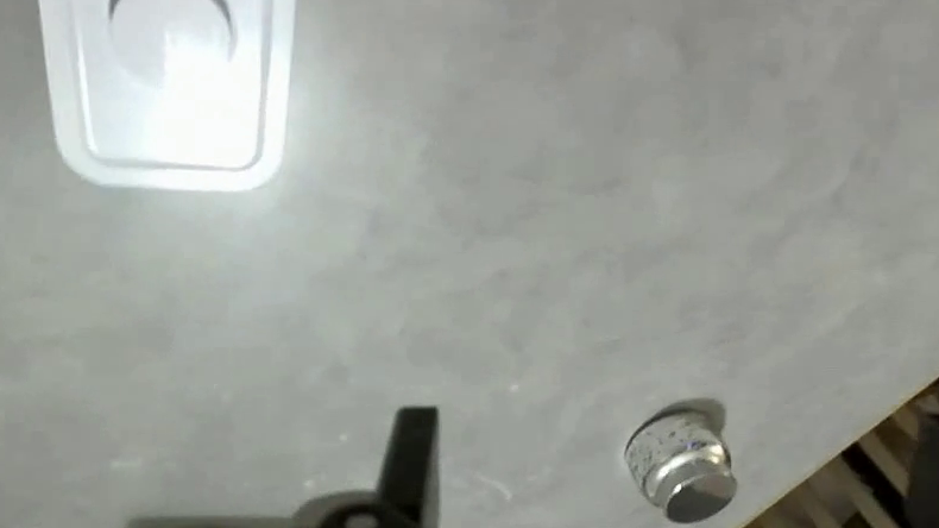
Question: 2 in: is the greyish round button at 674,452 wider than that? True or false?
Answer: true

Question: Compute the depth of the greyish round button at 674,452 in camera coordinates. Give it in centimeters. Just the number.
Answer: 70.4

